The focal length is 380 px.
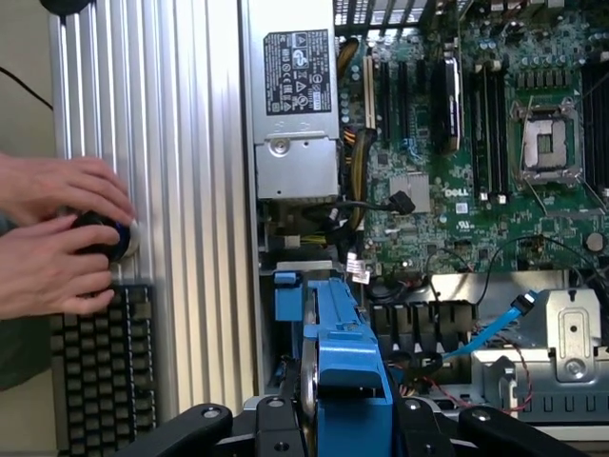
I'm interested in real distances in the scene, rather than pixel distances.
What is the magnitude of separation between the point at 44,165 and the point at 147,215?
0.403ft

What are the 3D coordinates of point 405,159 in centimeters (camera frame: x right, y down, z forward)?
(11.8, -8.5, 43.3)

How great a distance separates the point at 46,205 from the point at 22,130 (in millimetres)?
625

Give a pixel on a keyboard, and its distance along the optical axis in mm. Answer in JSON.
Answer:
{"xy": [104, 372], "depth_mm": 437}

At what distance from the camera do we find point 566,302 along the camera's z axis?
344 millimetres

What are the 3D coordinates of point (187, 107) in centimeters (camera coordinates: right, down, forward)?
(-14.6, -15.8, 46.8)

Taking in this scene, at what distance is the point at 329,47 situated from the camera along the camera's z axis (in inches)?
11.33

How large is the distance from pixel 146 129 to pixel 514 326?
0.499 m

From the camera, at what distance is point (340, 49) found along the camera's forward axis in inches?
14.70

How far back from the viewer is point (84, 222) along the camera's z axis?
1.343 ft

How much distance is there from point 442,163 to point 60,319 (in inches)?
19.18

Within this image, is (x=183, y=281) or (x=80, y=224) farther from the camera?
(x=183, y=281)

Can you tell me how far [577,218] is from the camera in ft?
1.222

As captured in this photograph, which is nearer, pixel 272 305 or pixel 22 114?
pixel 272 305

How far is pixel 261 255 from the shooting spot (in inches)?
12.63

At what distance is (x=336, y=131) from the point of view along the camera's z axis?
28.8 cm

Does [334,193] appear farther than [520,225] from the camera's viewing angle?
No

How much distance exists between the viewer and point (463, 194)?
43.0cm
